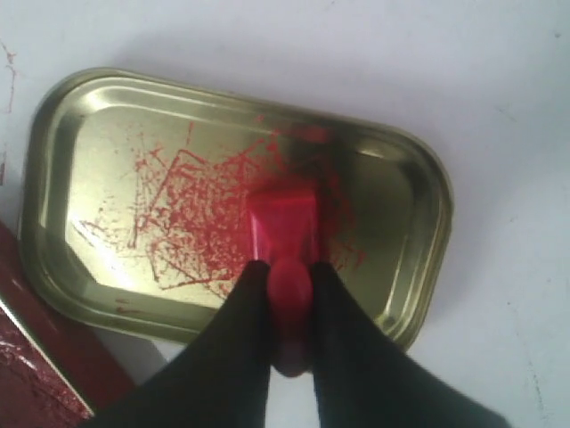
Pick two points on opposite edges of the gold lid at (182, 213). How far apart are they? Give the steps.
Real size ≈ 14.2 cm
Opposite edges: (25, 181), (440, 267)
Size in pixels = √((440 − 25)² + (267 − 181)²) = 424 px
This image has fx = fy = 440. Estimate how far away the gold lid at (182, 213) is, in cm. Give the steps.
Depth = focal length × real size / size in pixels = 440 × 14.2 / 424 = 14.7 cm
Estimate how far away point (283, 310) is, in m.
0.102
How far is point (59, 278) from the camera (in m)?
0.155
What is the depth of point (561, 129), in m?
0.140
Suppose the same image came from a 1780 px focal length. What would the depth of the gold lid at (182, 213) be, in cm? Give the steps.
Depth = focal length × real size / size in pixels = 1780 × 14.2 / 424 = 59.6 cm
